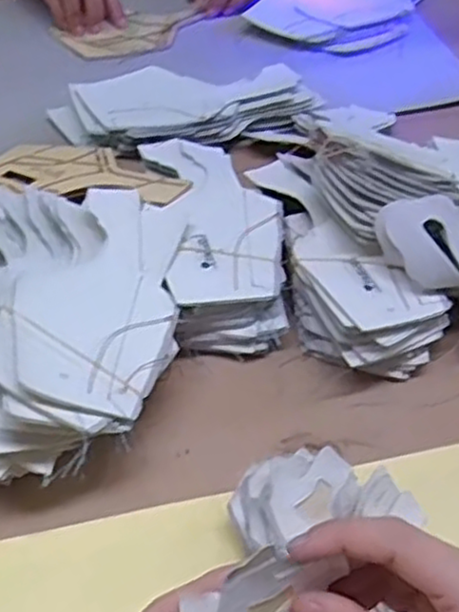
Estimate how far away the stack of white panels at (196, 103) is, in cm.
65.9
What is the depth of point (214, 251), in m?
0.515
